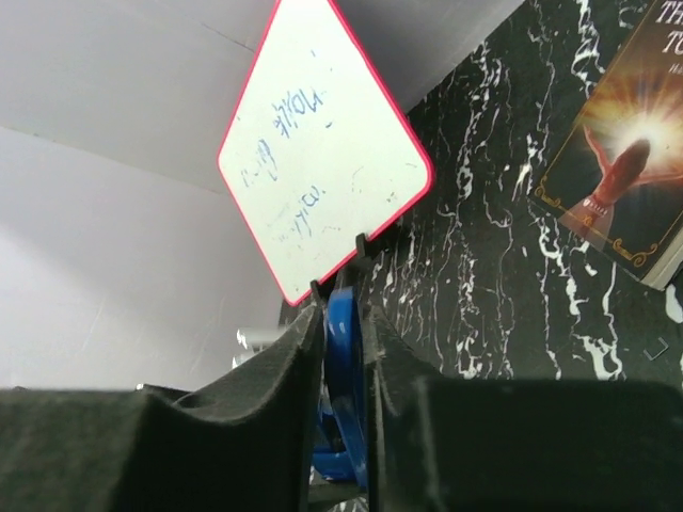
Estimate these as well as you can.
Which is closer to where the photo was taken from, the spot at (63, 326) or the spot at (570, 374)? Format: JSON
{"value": "spot at (570, 374)"}
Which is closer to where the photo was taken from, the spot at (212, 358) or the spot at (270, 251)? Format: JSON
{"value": "spot at (270, 251)"}
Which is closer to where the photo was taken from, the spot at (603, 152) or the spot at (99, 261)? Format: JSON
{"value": "spot at (603, 152)"}
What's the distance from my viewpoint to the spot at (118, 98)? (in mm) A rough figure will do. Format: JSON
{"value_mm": 767}
